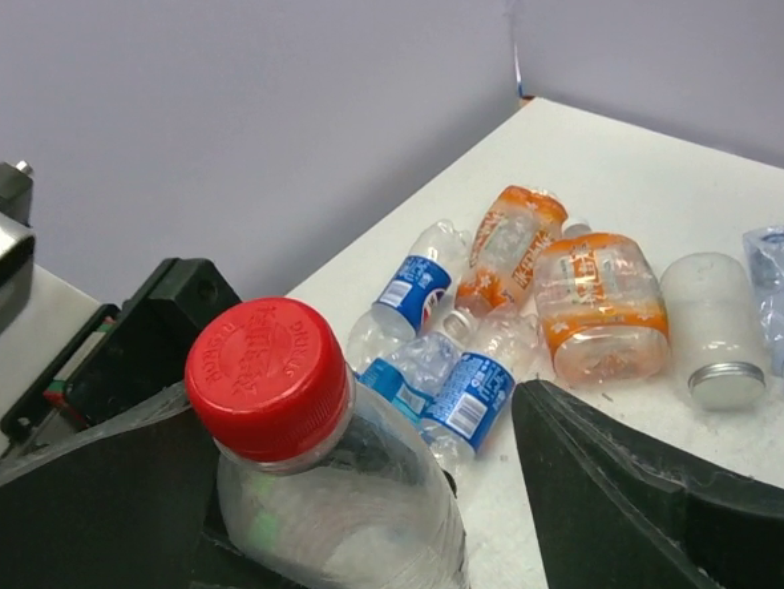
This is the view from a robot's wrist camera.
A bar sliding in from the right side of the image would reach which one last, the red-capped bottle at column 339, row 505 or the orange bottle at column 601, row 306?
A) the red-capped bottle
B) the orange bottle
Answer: A)
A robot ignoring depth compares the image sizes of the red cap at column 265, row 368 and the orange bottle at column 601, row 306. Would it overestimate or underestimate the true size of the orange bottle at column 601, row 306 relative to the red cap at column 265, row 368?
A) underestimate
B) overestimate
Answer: A)
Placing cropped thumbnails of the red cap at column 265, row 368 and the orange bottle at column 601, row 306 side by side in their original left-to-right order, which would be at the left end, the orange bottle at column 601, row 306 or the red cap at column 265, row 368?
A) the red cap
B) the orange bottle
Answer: A)
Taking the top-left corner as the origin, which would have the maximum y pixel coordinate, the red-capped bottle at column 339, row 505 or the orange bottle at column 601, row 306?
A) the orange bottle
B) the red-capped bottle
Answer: B)
